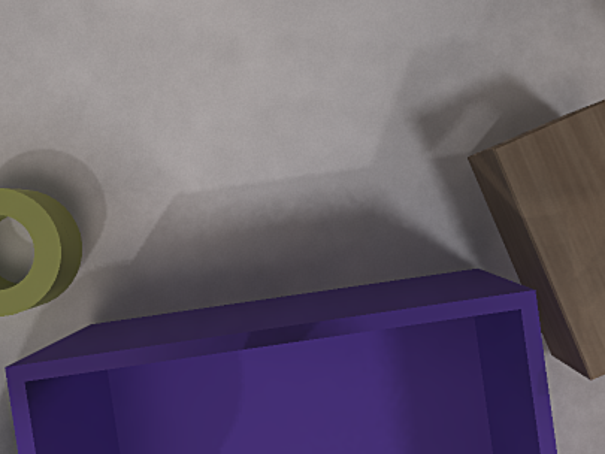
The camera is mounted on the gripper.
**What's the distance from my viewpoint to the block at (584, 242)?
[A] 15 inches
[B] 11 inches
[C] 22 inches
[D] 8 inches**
D

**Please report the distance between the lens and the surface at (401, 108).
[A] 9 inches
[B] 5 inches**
A

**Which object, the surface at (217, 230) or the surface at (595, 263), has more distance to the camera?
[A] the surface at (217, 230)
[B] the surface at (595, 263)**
A

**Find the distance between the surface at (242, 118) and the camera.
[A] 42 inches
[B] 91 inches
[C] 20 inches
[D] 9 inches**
D

